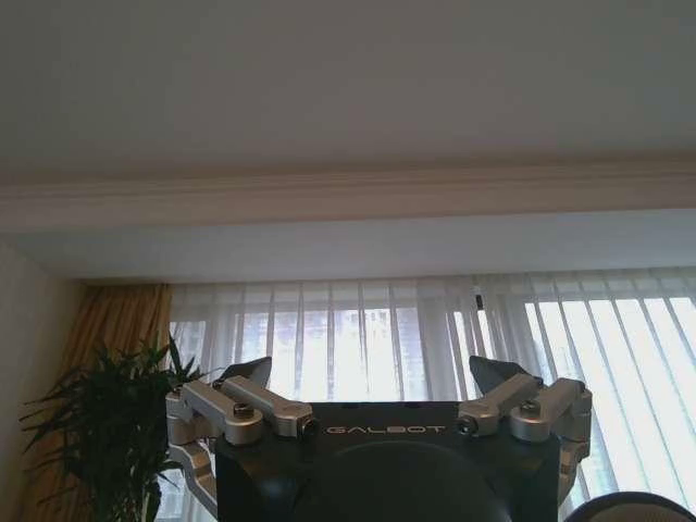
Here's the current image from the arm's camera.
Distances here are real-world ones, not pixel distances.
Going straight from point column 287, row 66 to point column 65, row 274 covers 1.79 meters.
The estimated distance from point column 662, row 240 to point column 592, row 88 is 1.12 meters.
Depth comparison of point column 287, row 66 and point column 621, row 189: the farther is point column 621, row 189.
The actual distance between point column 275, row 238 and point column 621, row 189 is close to 1.65 meters.
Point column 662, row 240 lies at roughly 2.26 meters from the camera.
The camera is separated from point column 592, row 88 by 1.62 meters.
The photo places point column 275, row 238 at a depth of 2.09 meters.
